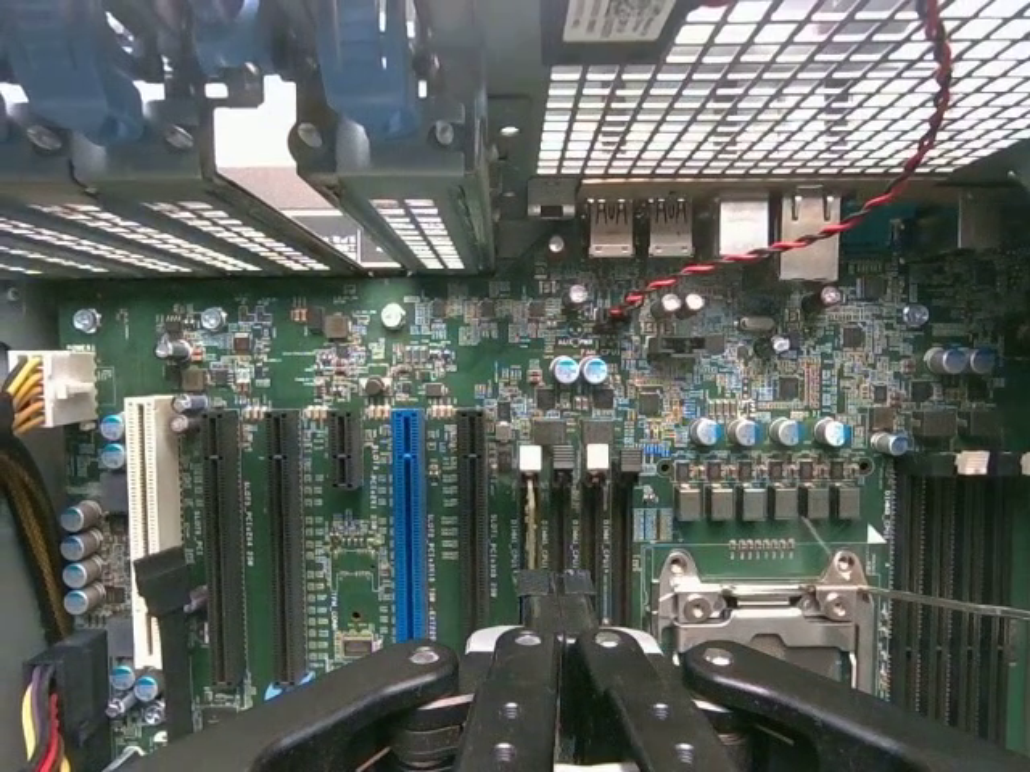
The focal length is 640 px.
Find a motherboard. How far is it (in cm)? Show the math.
Location: (359, 451)
Opposite edges: (86, 511), (985, 468)
Span in pixels = √((985 - 86)² + (511 - 468)²) = 900 px
True span ≈ 28.5 cm
Depth = focal length · true span / span in pixels = 640 · 28.5 / 900 = 20.3 cm
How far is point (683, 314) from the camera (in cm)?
20.1
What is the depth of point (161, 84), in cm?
9.4
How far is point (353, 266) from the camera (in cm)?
19.2
